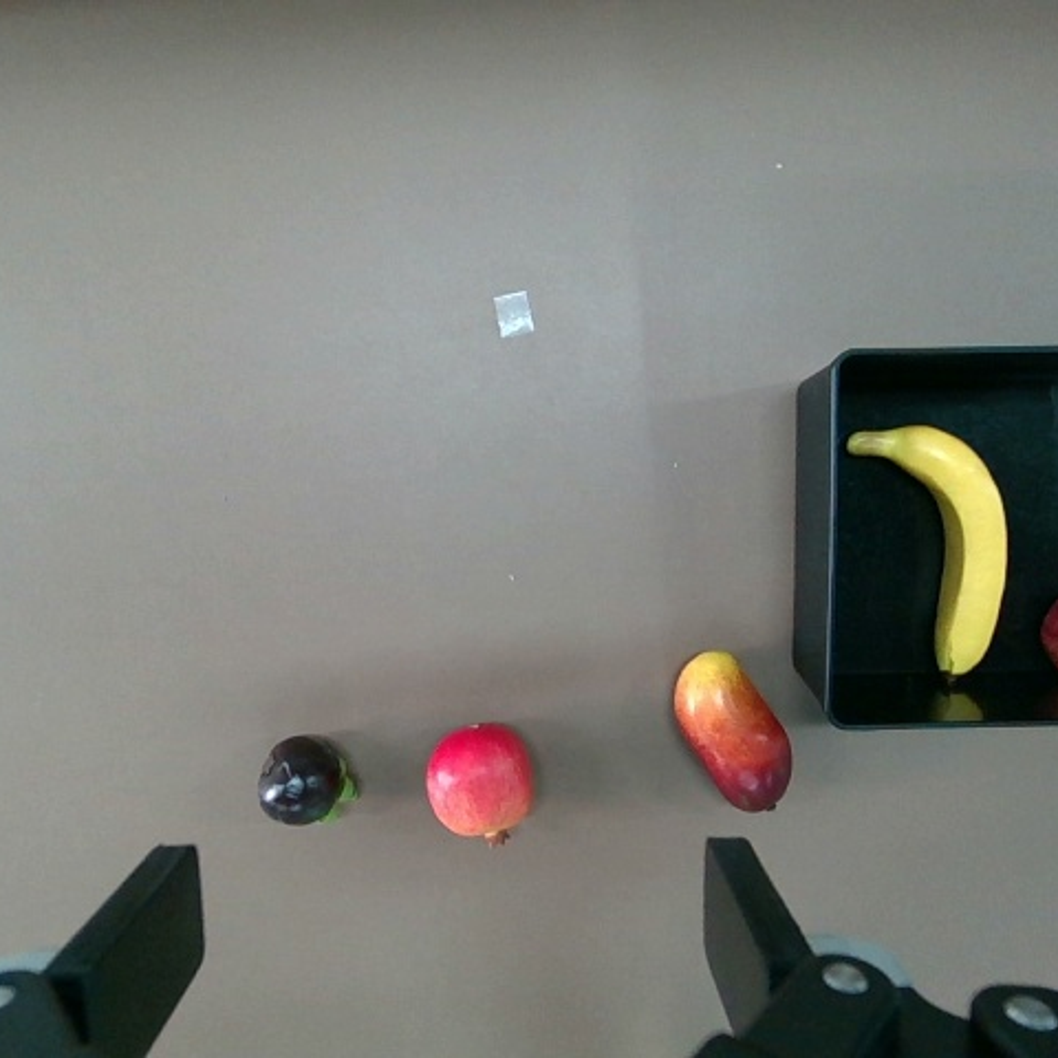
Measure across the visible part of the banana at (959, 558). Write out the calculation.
True span ≈ 16.1 cm
Edges: (905, 427), (991, 634)
Span in pixels = sqrt((991 - 905)^2 + (634 - 427)^2) = 224 px
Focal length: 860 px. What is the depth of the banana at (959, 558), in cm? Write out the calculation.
Depth = focal length * true span / span in pixels = 860 * 16.1 / 224 = 61.8 cm
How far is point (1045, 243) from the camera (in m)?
0.61
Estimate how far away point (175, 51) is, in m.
0.60
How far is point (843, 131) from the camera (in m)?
0.60
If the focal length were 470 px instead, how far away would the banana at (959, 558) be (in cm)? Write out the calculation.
Depth = focal length * true span / span in pixels = 470 * 16.1 / 224 = 33.8 cm
